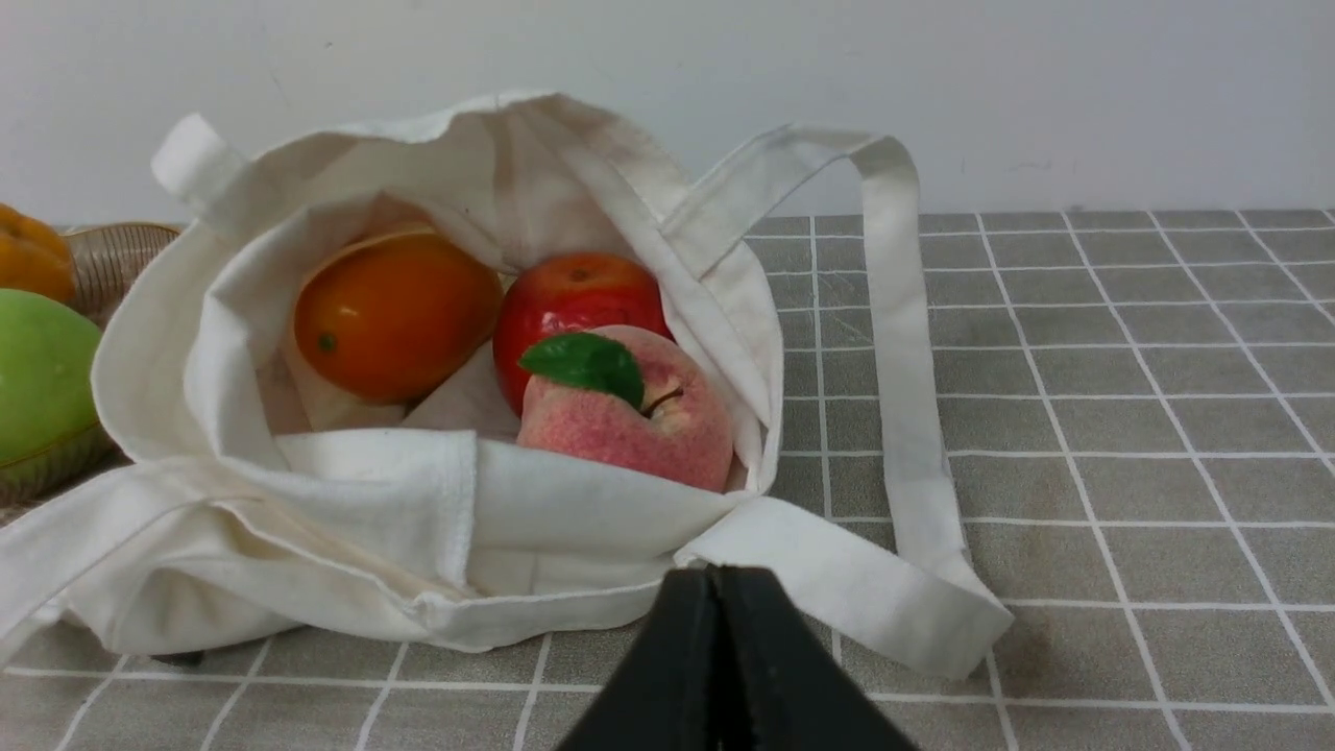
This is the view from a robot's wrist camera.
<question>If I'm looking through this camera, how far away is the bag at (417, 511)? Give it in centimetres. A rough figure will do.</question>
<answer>25 cm.</answer>
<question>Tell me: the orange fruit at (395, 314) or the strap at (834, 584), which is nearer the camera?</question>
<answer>The strap.</answer>
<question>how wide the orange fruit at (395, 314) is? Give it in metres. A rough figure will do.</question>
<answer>0.07 m.</answer>
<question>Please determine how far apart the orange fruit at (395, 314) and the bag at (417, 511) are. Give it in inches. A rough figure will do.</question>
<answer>4 in.</answer>
